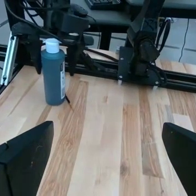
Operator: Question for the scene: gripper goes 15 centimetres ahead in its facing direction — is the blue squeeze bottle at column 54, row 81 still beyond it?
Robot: Yes
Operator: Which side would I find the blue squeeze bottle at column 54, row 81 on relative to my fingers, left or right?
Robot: Left
